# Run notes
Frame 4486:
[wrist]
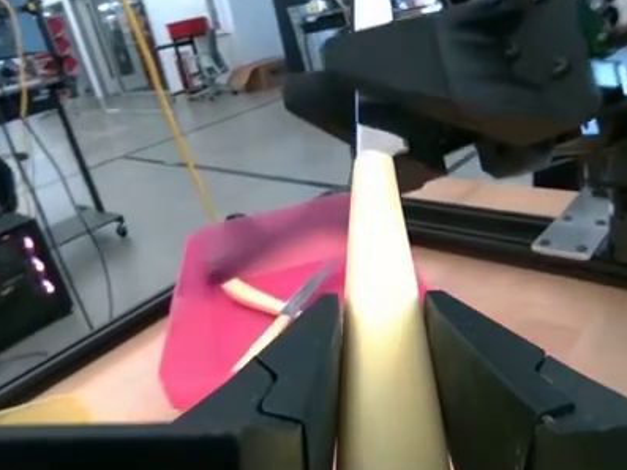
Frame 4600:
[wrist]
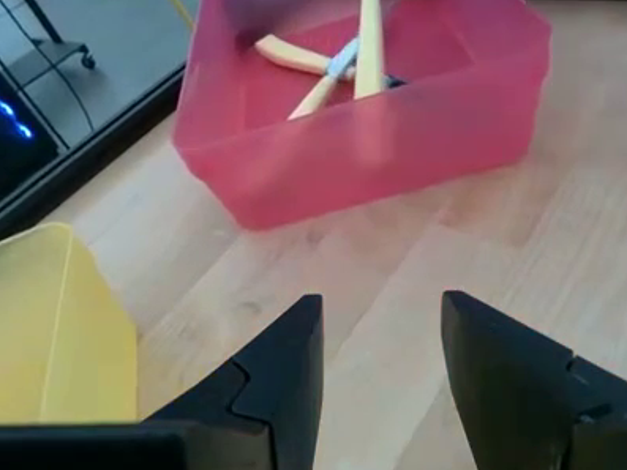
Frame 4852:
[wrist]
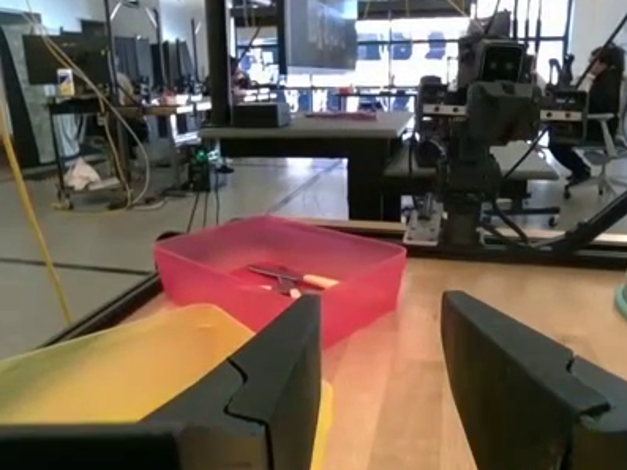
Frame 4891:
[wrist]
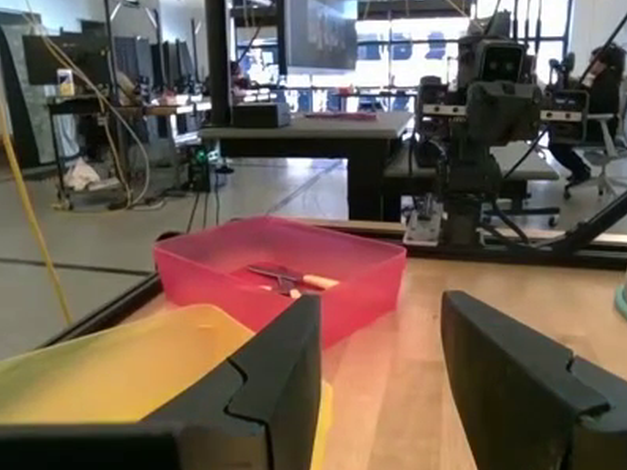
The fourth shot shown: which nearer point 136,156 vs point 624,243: Point 624,243
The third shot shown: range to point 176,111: 4.772 m
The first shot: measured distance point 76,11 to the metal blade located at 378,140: 5.982 m
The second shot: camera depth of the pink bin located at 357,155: 0.249 m
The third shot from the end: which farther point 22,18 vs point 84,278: Point 22,18
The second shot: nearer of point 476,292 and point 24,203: Point 476,292
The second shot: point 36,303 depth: 0.256 m
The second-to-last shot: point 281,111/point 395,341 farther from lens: Point 281,111
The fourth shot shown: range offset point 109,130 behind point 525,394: 4.646 m
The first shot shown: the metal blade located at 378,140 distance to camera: 0.175 m
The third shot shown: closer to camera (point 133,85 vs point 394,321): Point 394,321
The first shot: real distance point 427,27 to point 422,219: 0.457 m
